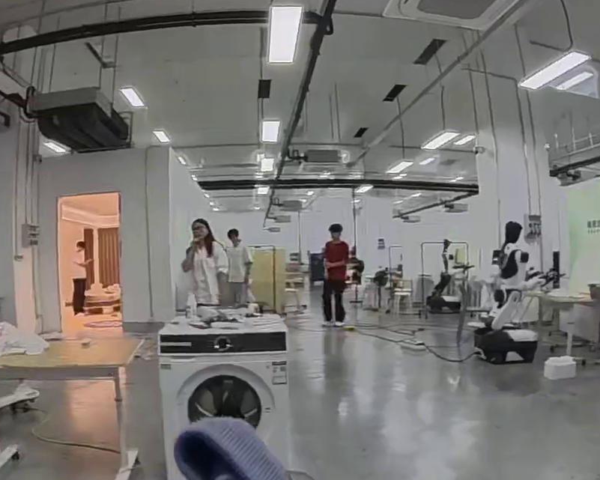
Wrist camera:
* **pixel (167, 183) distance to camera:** 6.8m
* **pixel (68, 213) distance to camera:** 6.8m
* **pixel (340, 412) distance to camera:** 3.1m
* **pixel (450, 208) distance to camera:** 8.6m
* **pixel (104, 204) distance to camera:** 6.8m
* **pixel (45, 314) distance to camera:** 6.3m
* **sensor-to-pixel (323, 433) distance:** 2.7m
